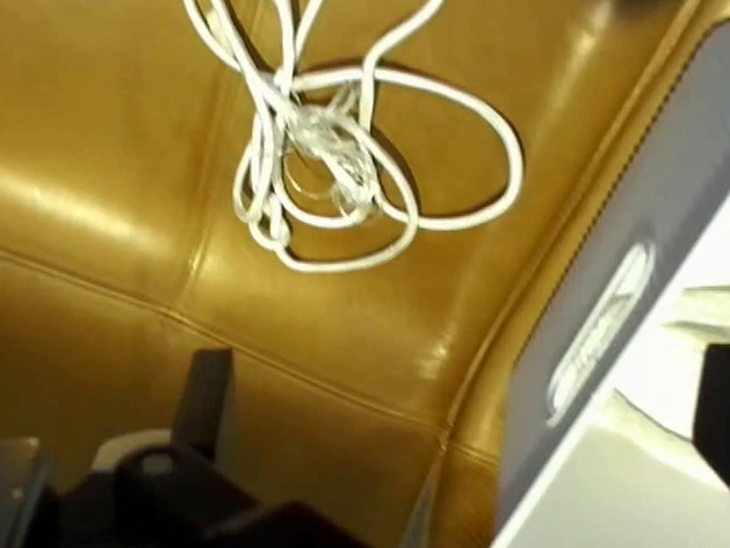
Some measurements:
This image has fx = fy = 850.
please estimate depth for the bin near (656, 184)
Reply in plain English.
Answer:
The range from the camera to the bin near (656, 184) is 42.8 cm.
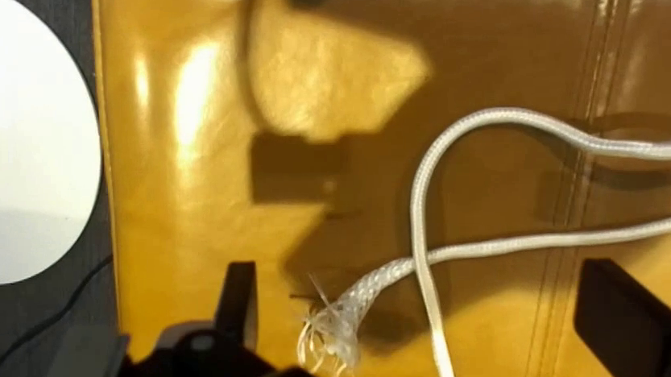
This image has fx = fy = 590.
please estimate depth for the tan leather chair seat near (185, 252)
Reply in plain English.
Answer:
The range from the camera to the tan leather chair seat near (185, 252) is 29.7 cm.
